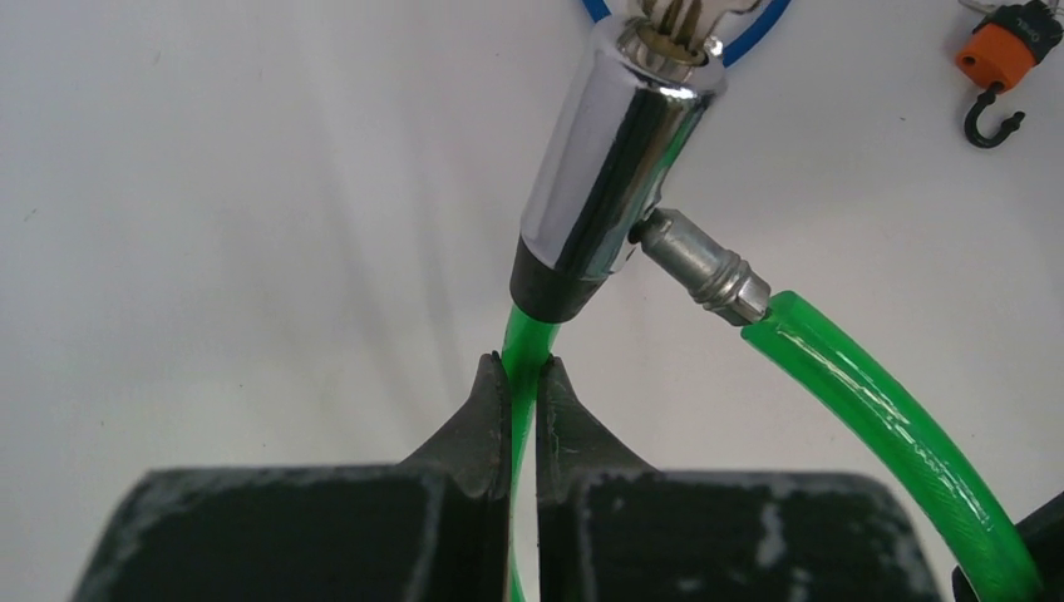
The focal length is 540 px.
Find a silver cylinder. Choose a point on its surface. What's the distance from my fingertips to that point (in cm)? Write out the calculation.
Where the fingertips would meet: at (529, 367), depth ≈ 14.9 cm
Silver cylinder: at (640, 94), depth ≈ 7.8 cm
Ahead = object depth - fingertip depth = 7.8 - 14.9 = -7.1 cm
Right of the fingertips ≈ 1.7 cm
Down from the fingertips ≈ -4.8 cm
Straight-line distance = sqrt(ahead^2 + right^2 + down^2) = sqrt((-7.1)^2 + 1.7^2 + (-4.8)^2) = 8.7 cm
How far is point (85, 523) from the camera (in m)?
0.28
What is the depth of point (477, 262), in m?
0.33
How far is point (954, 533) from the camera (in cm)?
10.3
